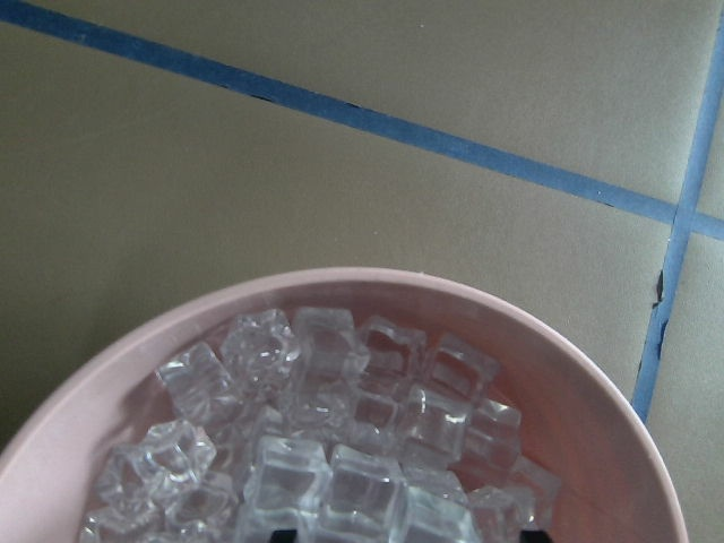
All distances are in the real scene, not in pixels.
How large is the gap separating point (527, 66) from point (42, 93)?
0.212 metres

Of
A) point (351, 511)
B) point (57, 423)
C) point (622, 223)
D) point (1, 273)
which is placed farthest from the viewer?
point (622, 223)

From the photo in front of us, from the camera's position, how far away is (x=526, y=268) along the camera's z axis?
0.803ft

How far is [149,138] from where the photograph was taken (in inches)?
8.64

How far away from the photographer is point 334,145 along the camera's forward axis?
23.1cm

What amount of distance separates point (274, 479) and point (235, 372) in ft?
0.120

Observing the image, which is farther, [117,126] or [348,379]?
[117,126]

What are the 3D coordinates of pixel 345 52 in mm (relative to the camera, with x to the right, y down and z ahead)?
(-8, -96, 232)

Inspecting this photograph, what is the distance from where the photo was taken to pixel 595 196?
0.819 ft

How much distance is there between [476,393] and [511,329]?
47 mm

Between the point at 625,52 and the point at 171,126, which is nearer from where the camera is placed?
the point at 171,126

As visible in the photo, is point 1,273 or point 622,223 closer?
point 1,273

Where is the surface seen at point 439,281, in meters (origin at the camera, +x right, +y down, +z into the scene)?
(0.020, 0.003, 0.139)

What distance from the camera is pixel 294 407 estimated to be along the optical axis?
0.178 metres

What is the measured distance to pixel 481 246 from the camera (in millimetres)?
241

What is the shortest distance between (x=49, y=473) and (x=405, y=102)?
0.193 m

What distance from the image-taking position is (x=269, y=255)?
0.228 meters

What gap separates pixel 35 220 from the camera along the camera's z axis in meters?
0.213

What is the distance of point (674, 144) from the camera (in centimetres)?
25.6

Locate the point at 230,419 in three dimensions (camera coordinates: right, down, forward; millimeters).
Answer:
(-45, 51, 177)

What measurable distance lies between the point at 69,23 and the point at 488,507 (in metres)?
0.250

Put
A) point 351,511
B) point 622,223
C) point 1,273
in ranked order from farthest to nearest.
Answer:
point 622,223 → point 1,273 → point 351,511

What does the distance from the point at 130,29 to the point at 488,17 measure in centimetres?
15.8
